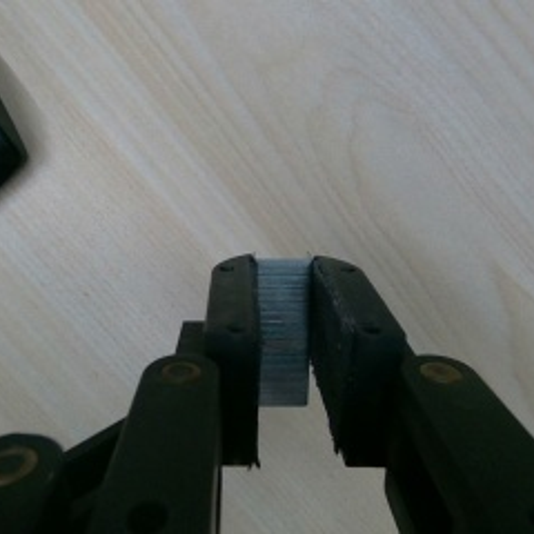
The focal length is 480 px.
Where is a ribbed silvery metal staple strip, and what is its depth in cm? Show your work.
Position in the image: (283, 328)
Edge pixels: (283, 259), (283, 406)
Size in the image = 406 - 259 = 147 px
Actual size ≈ 3.4 cm
Distance = focal length × actual size / size in the image = 480 × 3.4 / 147 = 11.1 cm
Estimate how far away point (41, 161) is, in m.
0.160
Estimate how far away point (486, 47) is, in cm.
14.8
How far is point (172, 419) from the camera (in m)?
0.062
